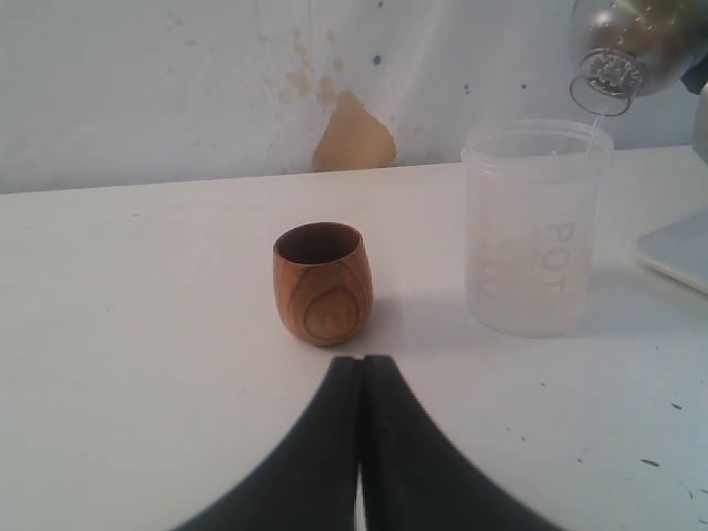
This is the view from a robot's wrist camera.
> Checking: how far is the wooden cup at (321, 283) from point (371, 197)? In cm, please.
Just about 28.2 centimetres.
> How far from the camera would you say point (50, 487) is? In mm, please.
Point (50, 487) sits about 317 millimetres away.
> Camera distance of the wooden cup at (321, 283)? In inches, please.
The depth is 14.7 inches.
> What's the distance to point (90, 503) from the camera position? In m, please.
Looks like 0.306 metres.
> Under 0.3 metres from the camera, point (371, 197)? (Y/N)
N.
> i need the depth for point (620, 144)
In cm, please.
Around 73.4 centimetres.
